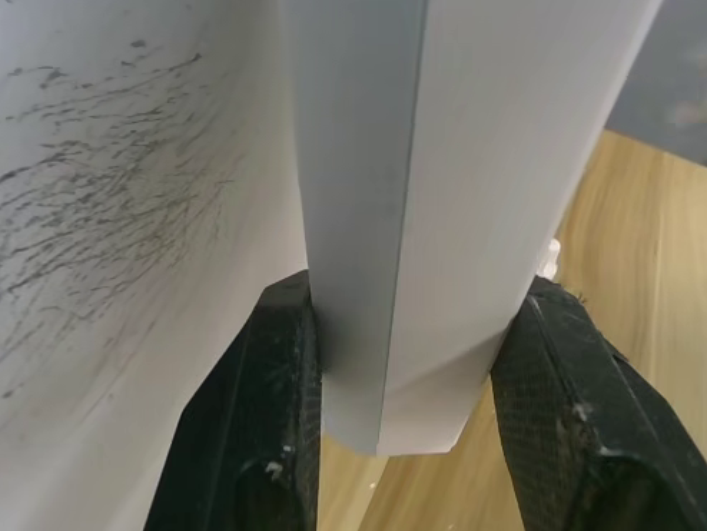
What's the depth of the surface at x=395, y=391 in this frame? Answer: It's roughly 8.8 centimeters from the lens.
What is the depth value of the surface at x=86, y=138? Answer: Depth: 8.0 centimeters.
Given the surface at x=428, y=390 and the surface at x=626, y=292, return the one closer to the camera. Answer: Pretty sure it's the surface at x=428, y=390.
